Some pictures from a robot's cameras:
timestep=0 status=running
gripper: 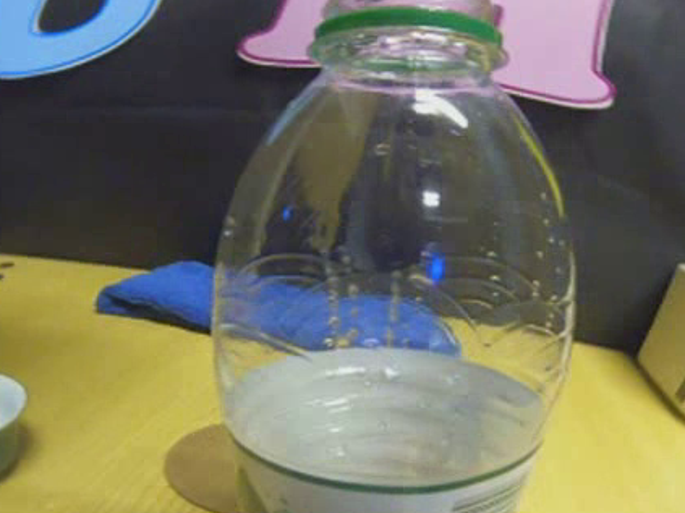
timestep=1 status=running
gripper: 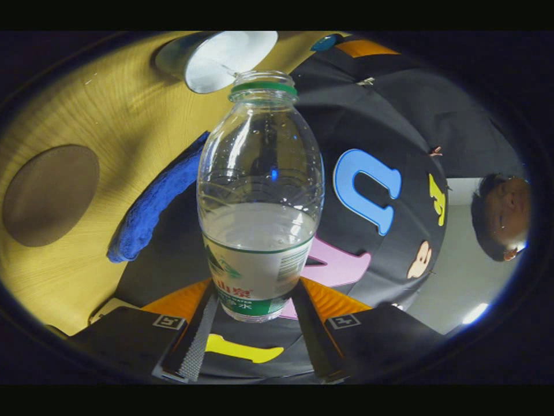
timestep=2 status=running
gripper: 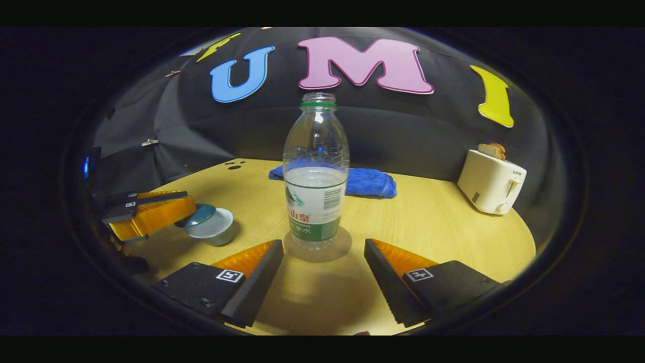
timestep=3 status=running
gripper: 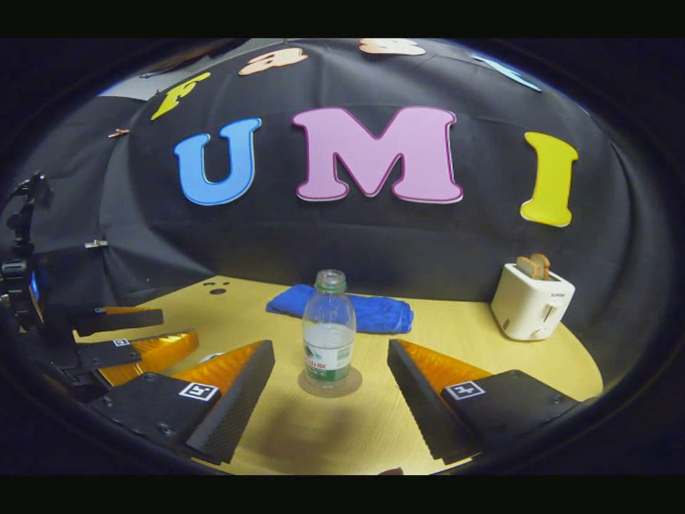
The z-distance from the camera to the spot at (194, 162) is 20 in.
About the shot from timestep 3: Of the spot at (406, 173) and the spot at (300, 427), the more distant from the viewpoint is the spot at (406, 173).
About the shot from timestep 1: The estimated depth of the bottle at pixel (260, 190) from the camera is 3 in.
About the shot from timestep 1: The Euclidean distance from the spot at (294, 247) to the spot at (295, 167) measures 2 in.
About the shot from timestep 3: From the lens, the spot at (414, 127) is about 15 in away.
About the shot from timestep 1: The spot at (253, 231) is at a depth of 3 in.
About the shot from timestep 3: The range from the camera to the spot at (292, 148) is 18 in.
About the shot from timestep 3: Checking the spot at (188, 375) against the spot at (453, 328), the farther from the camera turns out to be the spot at (453, 328).
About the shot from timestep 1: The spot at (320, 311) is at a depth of 3 in.
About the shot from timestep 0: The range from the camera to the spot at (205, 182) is 24 in.
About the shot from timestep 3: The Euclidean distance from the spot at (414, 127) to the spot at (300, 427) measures 25 in.
